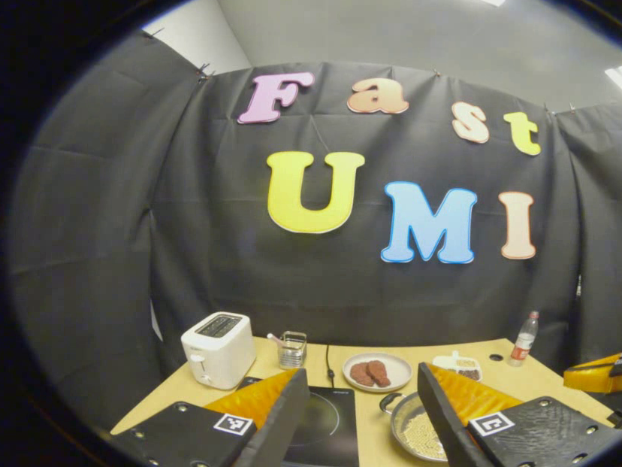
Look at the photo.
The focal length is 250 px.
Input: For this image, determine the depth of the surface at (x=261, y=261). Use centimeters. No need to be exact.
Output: 89 cm.
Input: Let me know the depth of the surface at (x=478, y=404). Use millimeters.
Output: 64 mm.
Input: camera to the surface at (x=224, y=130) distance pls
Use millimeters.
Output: 947 mm.
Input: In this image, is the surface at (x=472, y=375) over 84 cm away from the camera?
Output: No.
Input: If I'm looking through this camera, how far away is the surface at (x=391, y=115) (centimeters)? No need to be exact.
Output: 85 cm.
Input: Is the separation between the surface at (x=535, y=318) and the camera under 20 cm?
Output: No.
